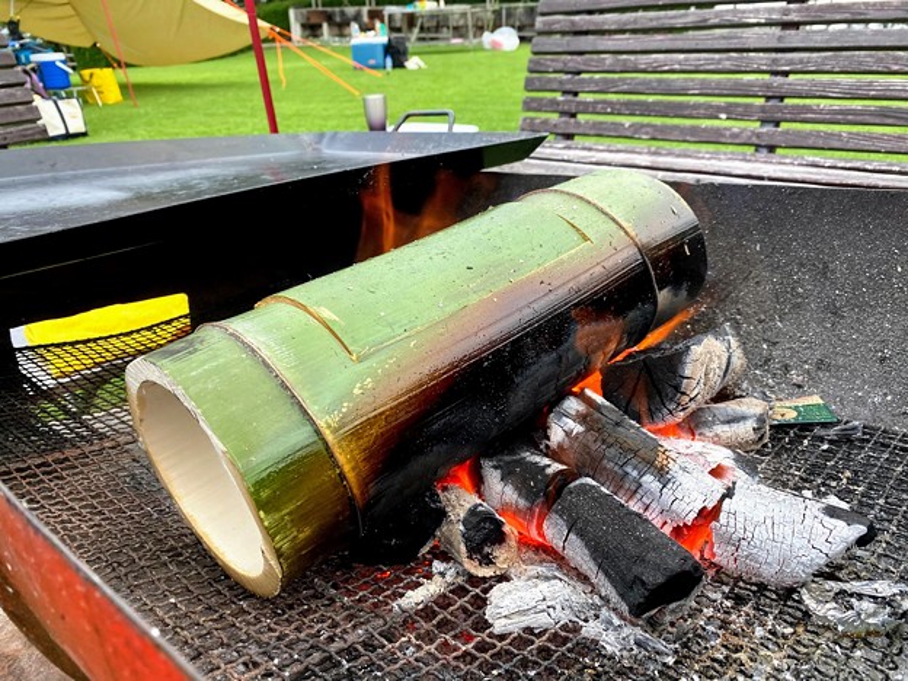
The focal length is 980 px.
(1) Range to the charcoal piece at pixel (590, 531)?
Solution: From the viewpoint of this photo, the charcoal piece at pixel (590, 531) is 0.448 meters away.
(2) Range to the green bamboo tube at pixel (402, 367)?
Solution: From the viewpoint of this photo, the green bamboo tube at pixel (402, 367) is 0.440 meters away.
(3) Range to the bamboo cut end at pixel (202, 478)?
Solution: From the viewpoint of this photo, the bamboo cut end at pixel (202, 478) is 0.494 meters away.
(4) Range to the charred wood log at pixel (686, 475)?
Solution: From the viewpoint of this photo, the charred wood log at pixel (686, 475) is 0.480 meters away.
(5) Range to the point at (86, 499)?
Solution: From the viewpoint of this photo, the point at (86, 499) is 0.521 meters away.
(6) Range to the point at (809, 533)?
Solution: From the viewpoint of this photo, the point at (809, 533) is 0.454 meters away.
